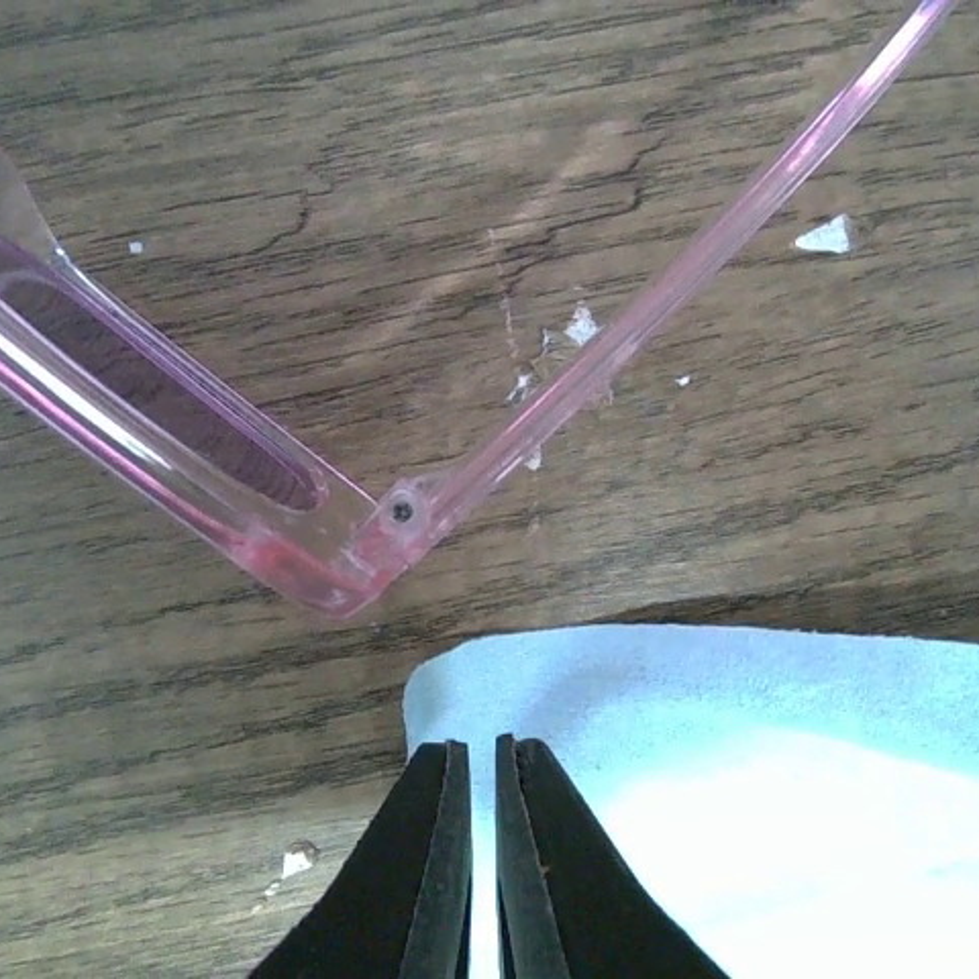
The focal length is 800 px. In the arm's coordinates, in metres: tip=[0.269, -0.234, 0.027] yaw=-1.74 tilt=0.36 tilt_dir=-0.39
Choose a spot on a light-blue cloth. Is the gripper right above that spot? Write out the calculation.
Light-blue cloth: pixel (853, 806)
Where the gripper would land: (473, 730)
Error right in the image ~ 0.057 m
Error up in the image ~ -0.015 m
Image right, in the arm's axes = (cos(yaw), sin(yaw)) = (cos(-1.74), sin(-1.74)) = (-0.168, -0.986)
Image up, in the arm's axes = (-sin(yaw), cos(yaw)) = (0.986, -0.168)
Move = error right * image right + error up * image up = 0.057 * (-0.168, -0.986) + (-0.015) * (0.986, -0.168) = (-0.024, -0.054) m
Goal = tip + move = (0.269, -0.234) + (-0.024, -0.054) = (0.245, -0.288) m
Length of the move = sqrt((-0.024)**2 + (-0.054)**2) = 0.059 m
Lined up (within 0.02 m)? 0.059 >= 0.02, so no
